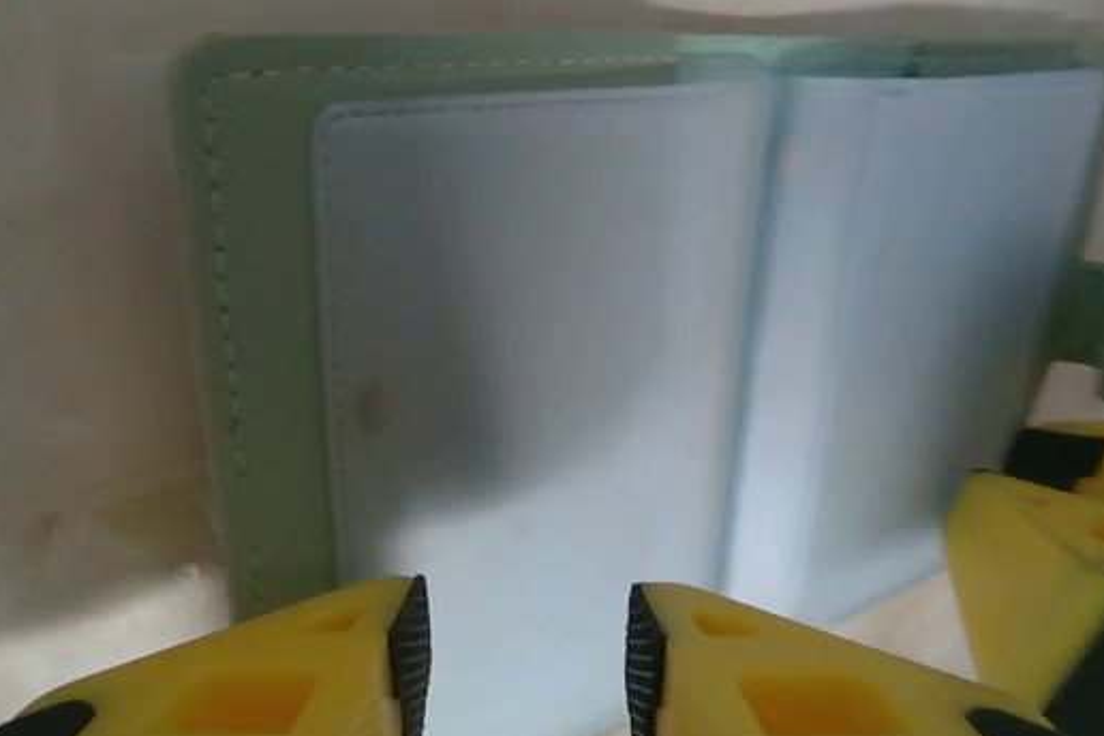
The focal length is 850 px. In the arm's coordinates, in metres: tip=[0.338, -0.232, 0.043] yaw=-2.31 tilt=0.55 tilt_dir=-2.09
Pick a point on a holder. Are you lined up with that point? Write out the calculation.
Holder: pixel (251, 326)
Going straight down, the gripper lands at: (471, 553)
Gap right in the image ≈ -0.023 m
Gap up in the image ≈ 0.034 m
Image right, in the arm's axes = (cos(yaw), sin(yaw)) = (cos(-2.31), sin(-2.31)) = (-0.674, -0.739)
Image up, in the arm's axes = (-sin(yaw), cos(yaw)) = (0.739, -0.674)
Move = gap right * image right + gap up * image up = -0.023 * (-0.674, -0.739) + 0.034 * (0.739, -0.674) = (0.041, -0.006) m
Target = tip + move = (0.338, -0.232) + (0.041, -0.006) = (0.379, -0.238) m
Length of the move = sqrt(0.041^2 + (-0.006)^2) = 0.041 m
Lined up (within 0.02 m)? 0.041 >= 0.02, so no
